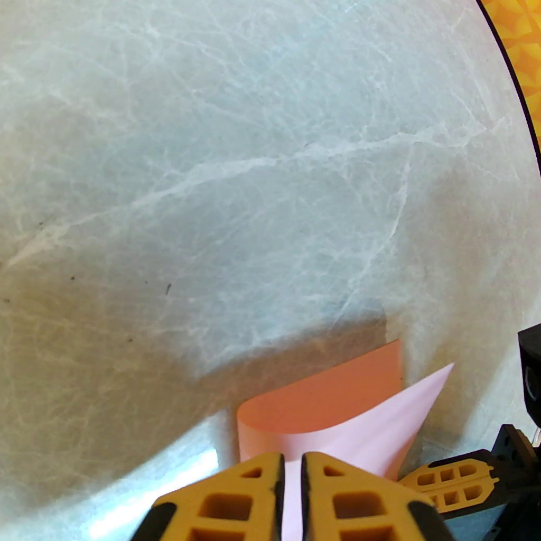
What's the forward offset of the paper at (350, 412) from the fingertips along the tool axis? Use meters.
0.033 meters
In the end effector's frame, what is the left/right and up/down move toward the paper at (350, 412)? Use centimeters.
right: 3.4 centimeters, down: 2.4 centimeters
